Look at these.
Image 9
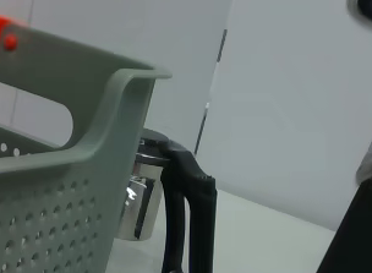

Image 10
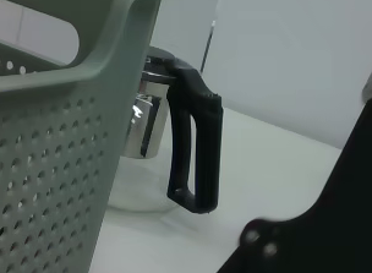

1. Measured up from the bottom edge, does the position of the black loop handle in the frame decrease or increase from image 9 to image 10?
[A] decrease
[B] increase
[B] increase
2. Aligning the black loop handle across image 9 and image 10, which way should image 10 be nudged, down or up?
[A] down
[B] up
[A] down
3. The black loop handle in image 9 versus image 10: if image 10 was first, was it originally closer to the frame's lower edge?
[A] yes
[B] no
[B] no
